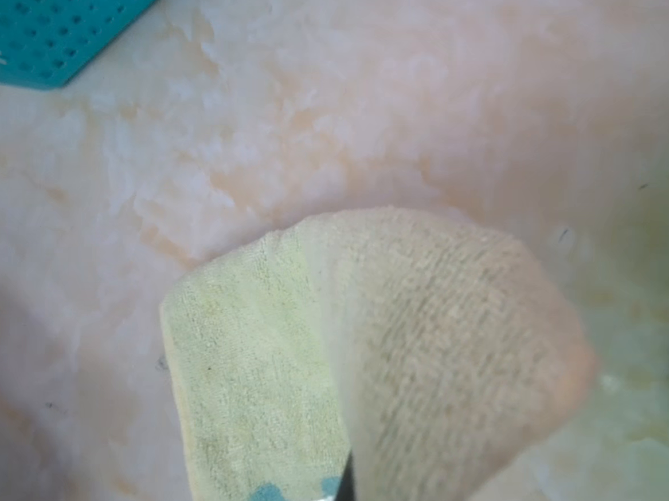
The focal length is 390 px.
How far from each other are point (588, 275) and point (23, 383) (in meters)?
0.35

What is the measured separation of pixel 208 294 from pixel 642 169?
250 millimetres

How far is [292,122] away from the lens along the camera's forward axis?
24.5 centimetres

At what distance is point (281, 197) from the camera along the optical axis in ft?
0.80

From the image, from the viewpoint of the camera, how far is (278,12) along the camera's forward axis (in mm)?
252

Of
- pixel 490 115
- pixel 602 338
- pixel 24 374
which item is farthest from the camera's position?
pixel 24 374

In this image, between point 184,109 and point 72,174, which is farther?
point 72,174

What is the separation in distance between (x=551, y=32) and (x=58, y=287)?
346 mm

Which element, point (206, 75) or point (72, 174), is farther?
point (72, 174)

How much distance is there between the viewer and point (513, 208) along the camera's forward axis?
0.665 feet

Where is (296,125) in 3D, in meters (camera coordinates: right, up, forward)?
(-0.022, 0.075, 0.244)

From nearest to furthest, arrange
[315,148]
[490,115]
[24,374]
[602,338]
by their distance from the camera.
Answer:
[602,338] < [490,115] < [315,148] < [24,374]

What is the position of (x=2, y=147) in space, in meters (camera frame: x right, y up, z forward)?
(-0.233, 0.071, 0.309)

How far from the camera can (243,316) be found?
22.9cm

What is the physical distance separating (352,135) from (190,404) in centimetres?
17.3

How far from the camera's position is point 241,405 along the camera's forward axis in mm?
229

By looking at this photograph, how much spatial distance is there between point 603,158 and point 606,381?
4.35 inches

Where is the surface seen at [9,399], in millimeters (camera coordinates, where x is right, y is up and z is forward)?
(-206, -88, 291)

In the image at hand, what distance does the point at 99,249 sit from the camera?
0.28 meters

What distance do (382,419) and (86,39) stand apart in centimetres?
30.2

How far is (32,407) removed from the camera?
0.938 feet

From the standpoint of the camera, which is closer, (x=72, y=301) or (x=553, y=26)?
(x=553, y=26)

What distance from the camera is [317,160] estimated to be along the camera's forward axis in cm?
23.9
